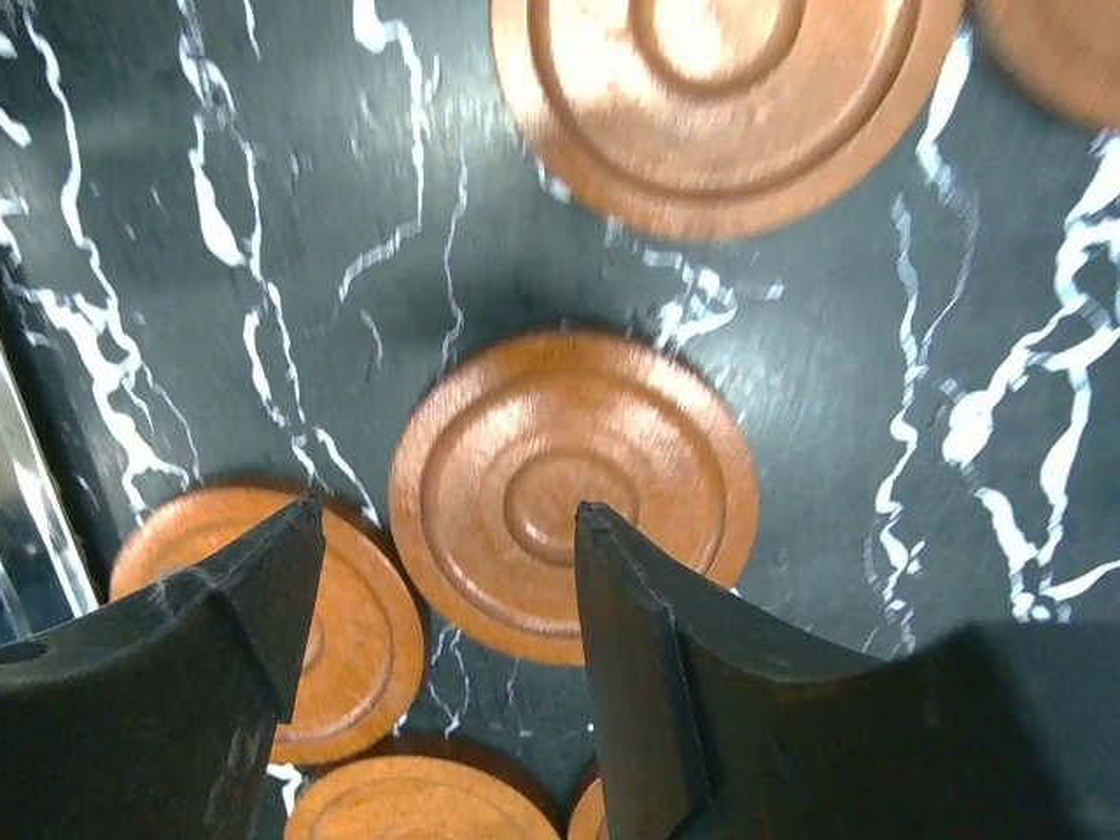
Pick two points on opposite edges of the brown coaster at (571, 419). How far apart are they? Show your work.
True size: about 10.7 cm
Edge pixels: (410, 573), (723, 405)
Size in pixels = sqrt((723 - 410)^2 + (573 - 405)^2) = 355 px
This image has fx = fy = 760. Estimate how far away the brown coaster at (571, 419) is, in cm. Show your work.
Depth = focal length * true size / size in pixels = 760 * 10.7 / 355 = 22.9 cm
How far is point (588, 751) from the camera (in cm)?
27.1
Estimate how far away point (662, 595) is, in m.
0.093
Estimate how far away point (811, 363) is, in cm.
21.5
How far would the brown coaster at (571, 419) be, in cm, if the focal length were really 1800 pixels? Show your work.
Depth = focal length * true size / size in pixels = 1800 * 10.7 / 355 = 54.3 cm
